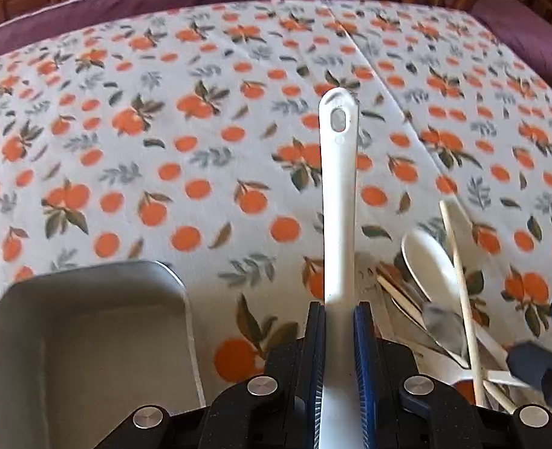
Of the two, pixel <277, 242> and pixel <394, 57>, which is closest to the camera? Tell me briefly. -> Closer: pixel <277, 242>
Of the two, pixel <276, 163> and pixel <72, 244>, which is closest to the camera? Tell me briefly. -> Closer: pixel <72, 244>
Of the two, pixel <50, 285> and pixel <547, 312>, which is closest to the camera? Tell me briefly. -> Closer: pixel <50, 285>
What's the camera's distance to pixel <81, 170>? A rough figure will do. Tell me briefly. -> That's 12 in.
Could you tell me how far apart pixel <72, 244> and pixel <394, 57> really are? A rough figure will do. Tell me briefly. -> Looks like 16 in.
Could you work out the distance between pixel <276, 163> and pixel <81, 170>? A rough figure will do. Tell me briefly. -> Around 7 in.
